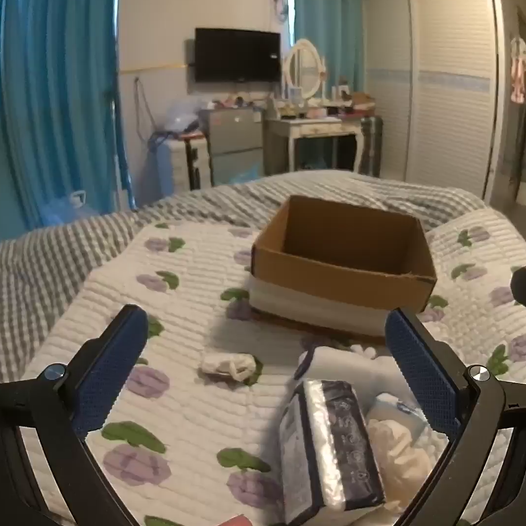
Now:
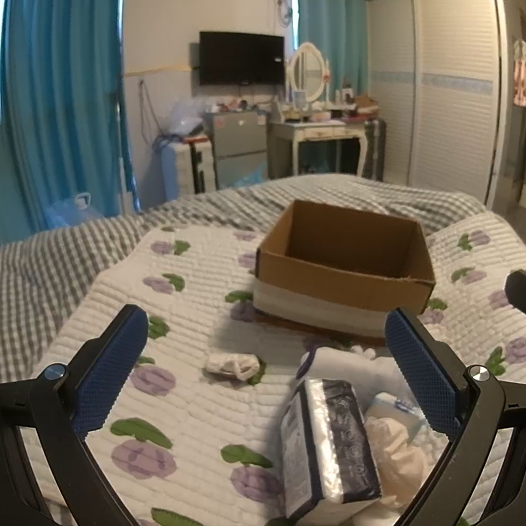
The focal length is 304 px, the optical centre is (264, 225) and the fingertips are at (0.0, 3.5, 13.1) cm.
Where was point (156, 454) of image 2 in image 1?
[150, 459]
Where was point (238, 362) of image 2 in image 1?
[234, 362]
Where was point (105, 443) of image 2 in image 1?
[96, 448]
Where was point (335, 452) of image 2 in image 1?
[336, 457]
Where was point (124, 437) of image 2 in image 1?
[116, 441]
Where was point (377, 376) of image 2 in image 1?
[378, 377]
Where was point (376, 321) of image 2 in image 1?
[376, 319]
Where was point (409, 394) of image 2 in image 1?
[410, 395]
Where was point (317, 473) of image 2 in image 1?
[318, 479]
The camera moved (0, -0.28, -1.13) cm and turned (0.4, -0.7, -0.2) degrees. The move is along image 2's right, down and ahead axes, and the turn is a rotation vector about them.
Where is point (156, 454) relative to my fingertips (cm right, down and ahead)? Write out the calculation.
Match in image 1: (150, 459)
Lens distortion: too large to triangulate
Depth by eye ~ 17.8 cm
Right of the camera ~ -8.5 cm
Down from the camera ~ 18.2 cm
Offset = (right, down, depth) - fingertips = (-8.5, 18.2, 17.8) - (0.0, 3.5, 13.1) = (-8.5, 14.7, 4.7) cm
Would the fingertips close on that exact spot? no
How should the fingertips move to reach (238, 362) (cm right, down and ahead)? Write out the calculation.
Match in image 1: (234, 362)
Lens distortion: too large to triangulate
Depth by eye ~ 31.2 cm
Right of the camera ~ -2.8 cm
Down from the camera ~ 15.2 cm
Offset = (right, down, depth) - fingertips = (-2.8, 15.2, 31.2) - (0.0, 3.5, 13.1) = (-2.8, 11.7, 18.1) cm
Would the fingertips close on that exact spot? no
